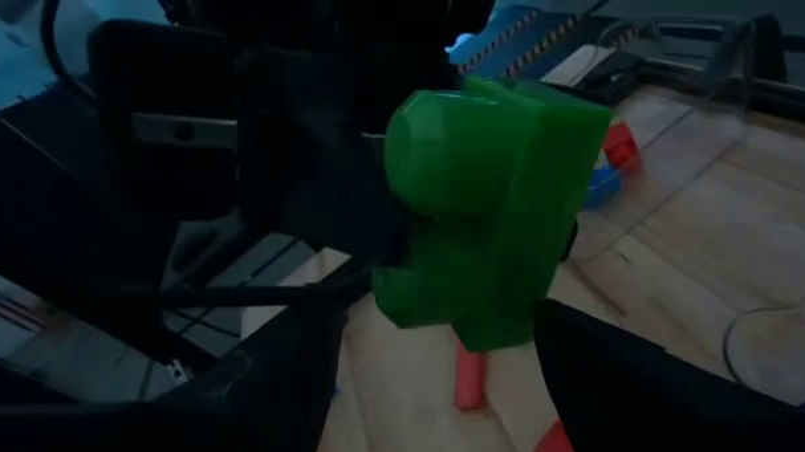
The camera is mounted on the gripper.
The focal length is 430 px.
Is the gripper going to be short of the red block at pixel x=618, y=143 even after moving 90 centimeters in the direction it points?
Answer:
No.
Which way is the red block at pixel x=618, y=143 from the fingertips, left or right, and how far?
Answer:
Roughly 22.7 centimeters to the right for the red block at pixel x=618, y=143.
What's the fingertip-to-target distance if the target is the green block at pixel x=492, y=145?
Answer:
About 4.6 centimeters from the green block at pixel x=492, y=145.
